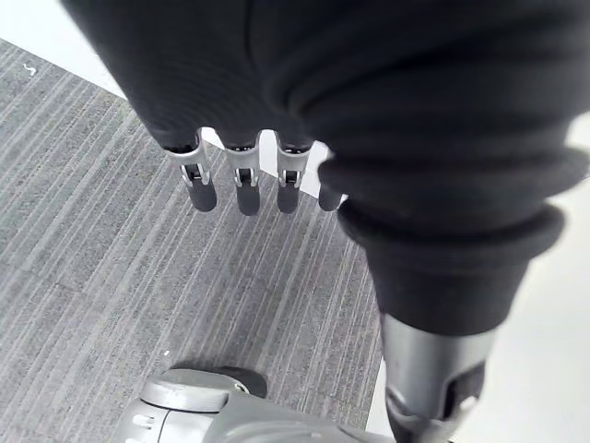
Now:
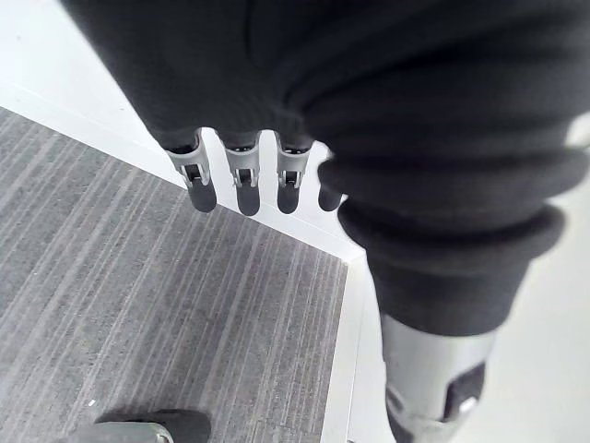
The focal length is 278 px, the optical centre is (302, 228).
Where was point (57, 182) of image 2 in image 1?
[138, 153]
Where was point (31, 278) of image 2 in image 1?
[118, 239]
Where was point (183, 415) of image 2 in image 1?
[243, 374]
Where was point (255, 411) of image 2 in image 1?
[307, 379]
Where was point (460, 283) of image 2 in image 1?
on the gripper
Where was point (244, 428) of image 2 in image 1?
[296, 393]
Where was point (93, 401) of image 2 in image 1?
[168, 351]
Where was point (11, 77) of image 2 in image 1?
hidden
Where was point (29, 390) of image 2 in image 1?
[114, 337]
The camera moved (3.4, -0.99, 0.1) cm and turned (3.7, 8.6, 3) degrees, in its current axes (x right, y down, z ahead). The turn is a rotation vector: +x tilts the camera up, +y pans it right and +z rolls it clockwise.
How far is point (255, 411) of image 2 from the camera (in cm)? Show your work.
Match in image 1: (307, 379)
Lens distortion: small
With the camera's turn undone = (307, 379) rotated by (-3.7, -8.6, -3) degrees = (273, 405)
Disparity in x = 273 - 255 = 18 px
Pixels from centre = 273 - 302 = -29 px
Depth = (focal length · move right - pixels from centre · move ahead) / disparity = (278 · 3.4 - (-29) · 0.1) / 18 = (945.2 - (-2.9)) / 18 = 948.1 / 18 = 52.7 cm
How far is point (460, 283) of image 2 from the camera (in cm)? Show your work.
Match in image 1: it moves with the camera, so can't triangulate
Depth by eye ≈ 5.5 cm
